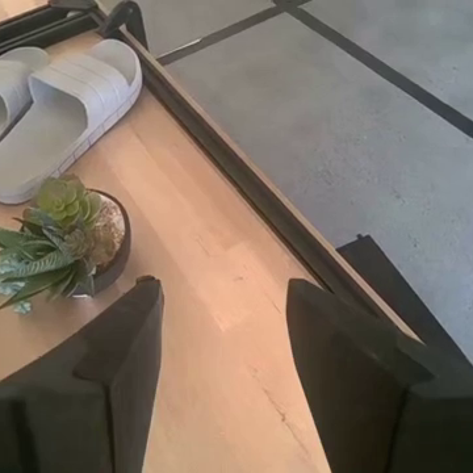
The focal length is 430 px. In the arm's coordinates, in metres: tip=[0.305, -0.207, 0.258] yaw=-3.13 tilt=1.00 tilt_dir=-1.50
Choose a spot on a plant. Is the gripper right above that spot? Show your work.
Plant: pixel (63, 243)
Going straight down, the gripper lands at: (230, 466)
Error right in the picture ≈ -0.118 m
Error up in the picture ≈ 0.137 m
Picture right, in the arm's axes = (cos(yaw), sin(yaw)) = (cos(-3.13), sin(-3.13)) = (-1.000, -0.012)
Picture up, in the arm's axes = (-sin(yaw), cos(yaw)) = (0.012, -1.000)
Move = error right · picture right + error up · picture up = -0.118 · (-1.000, -0.012) + 0.137 · (0.012, -1.000) = (0.120, -0.136) m
Target = tip + move = (0.305, -0.207) + (0.120, -0.136) = (0.425, -0.343) m
Distance to move = √(0.120² + (-0.136)²) = 0.181 m
Lined up (within 0.02 m)? 0.181 ≥ 0.02, so no
